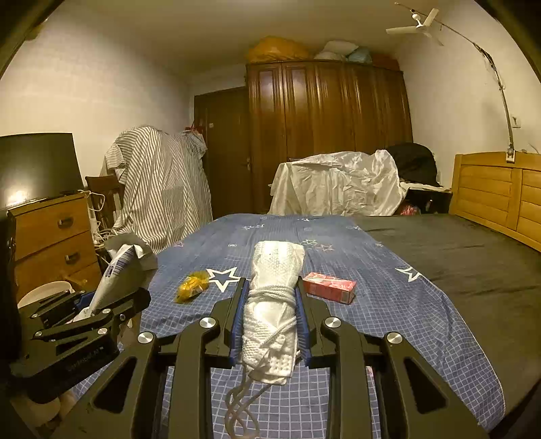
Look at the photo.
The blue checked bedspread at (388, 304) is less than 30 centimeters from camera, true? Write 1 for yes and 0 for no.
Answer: 0
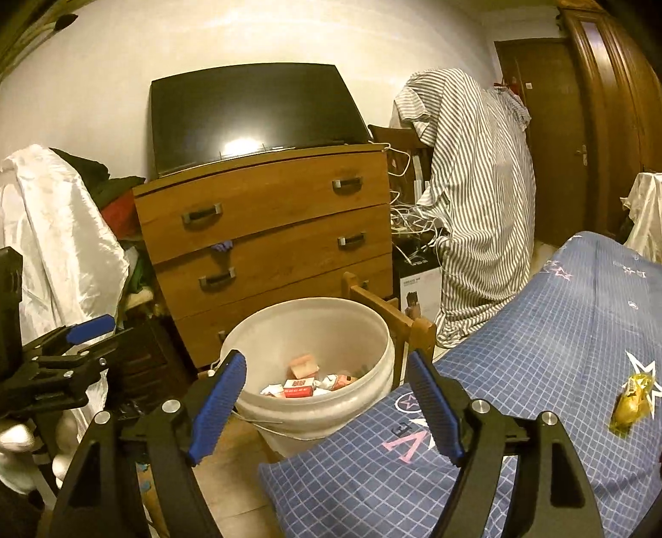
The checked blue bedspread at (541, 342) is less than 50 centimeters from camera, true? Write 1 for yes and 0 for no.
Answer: 1
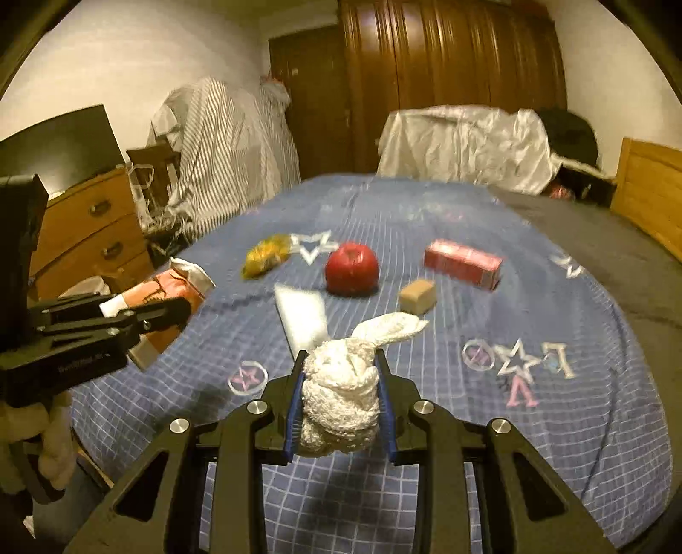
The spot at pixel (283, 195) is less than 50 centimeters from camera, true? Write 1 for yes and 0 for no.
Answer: 0
